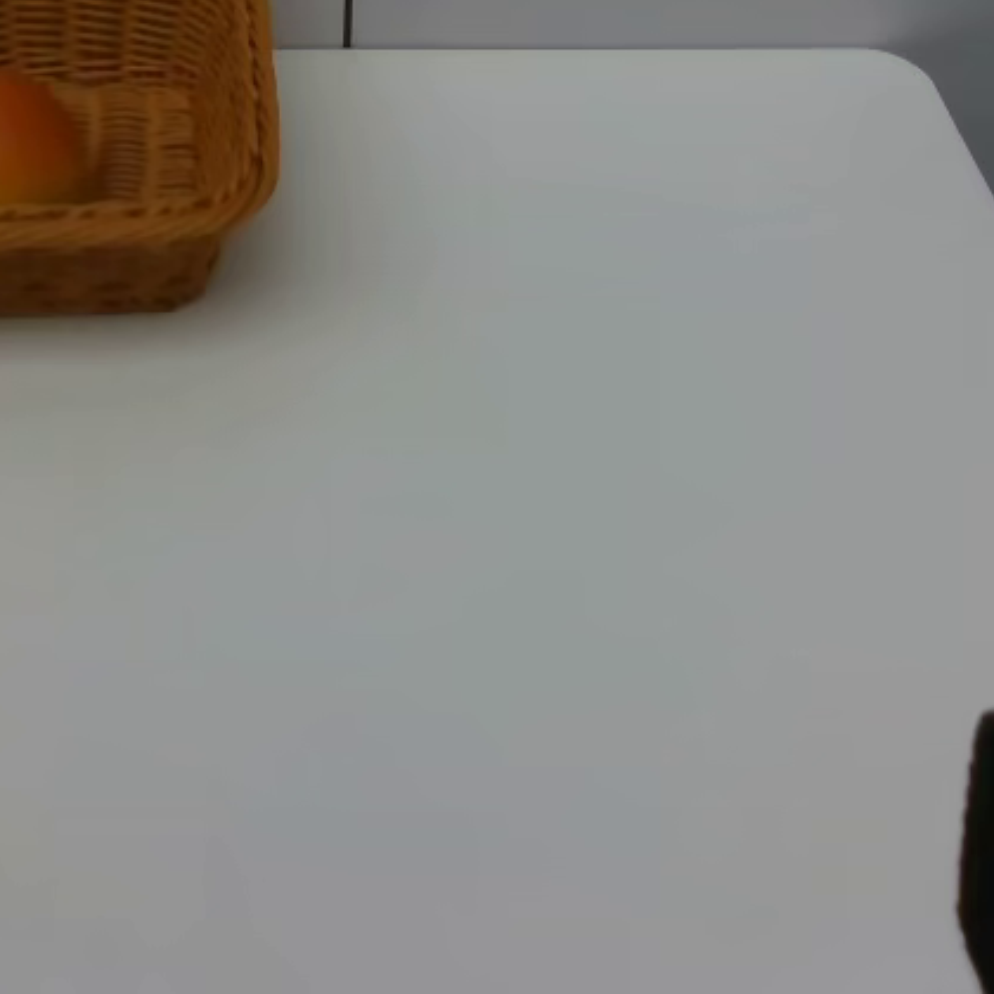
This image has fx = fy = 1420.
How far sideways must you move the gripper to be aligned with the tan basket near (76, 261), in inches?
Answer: left by 4.0 inches
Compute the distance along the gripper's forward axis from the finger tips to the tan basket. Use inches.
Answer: about 15.4 inches
